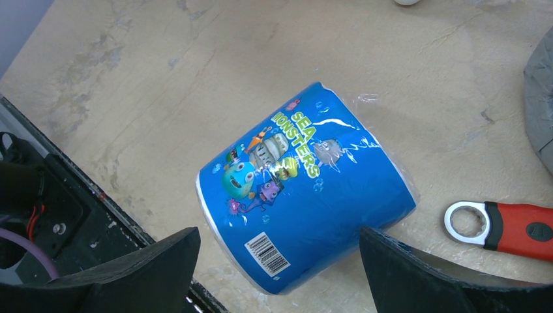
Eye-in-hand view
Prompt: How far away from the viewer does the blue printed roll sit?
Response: Roughly 15.0 cm.

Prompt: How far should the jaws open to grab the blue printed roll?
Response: Roughly 10.0 cm.

